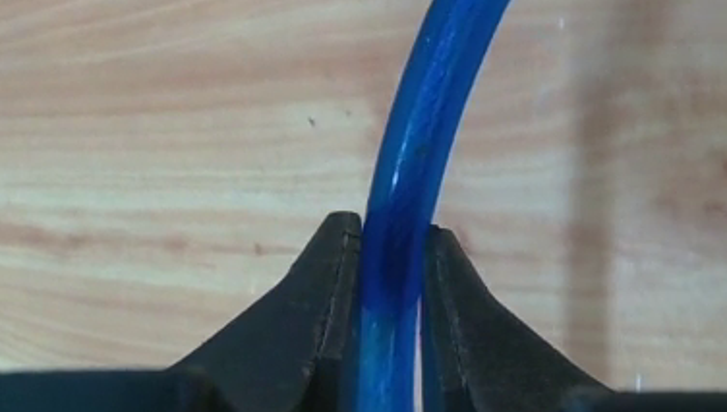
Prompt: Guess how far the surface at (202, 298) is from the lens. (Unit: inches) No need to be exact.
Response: About 12 in.

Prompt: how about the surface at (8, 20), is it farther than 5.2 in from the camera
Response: Yes.

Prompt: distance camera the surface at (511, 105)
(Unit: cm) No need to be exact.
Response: About 22 cm.

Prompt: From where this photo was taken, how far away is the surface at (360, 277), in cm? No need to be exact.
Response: About 13 cm.

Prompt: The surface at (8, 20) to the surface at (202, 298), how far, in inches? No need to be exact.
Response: About 5 in.

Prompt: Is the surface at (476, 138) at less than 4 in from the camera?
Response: No.

